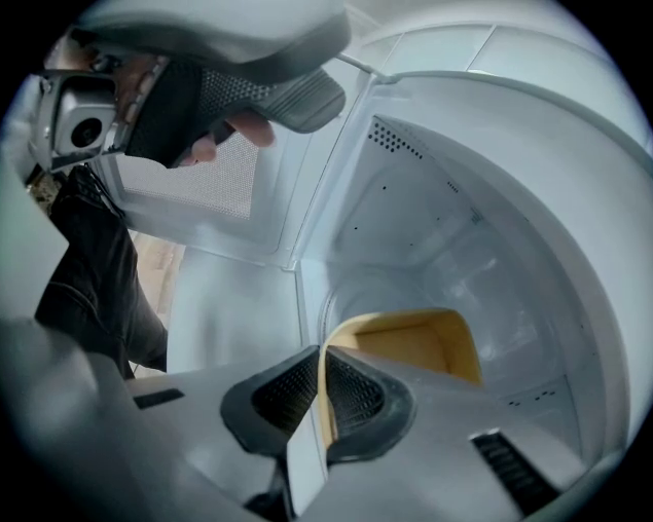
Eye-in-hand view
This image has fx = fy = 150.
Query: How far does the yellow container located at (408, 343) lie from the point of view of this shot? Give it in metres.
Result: It's roughly 0.135 metres from the lens.
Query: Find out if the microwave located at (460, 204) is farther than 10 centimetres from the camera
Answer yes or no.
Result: yes
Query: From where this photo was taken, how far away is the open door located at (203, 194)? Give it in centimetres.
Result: Its depth is about 13.8 centimetres.
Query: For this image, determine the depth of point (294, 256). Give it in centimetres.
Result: Roughly 20.7 centimetres from the viewpoint.
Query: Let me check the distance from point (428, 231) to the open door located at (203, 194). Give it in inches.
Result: It comes to 12.0 inches.
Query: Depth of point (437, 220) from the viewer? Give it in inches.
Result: Around 7.8 inches.
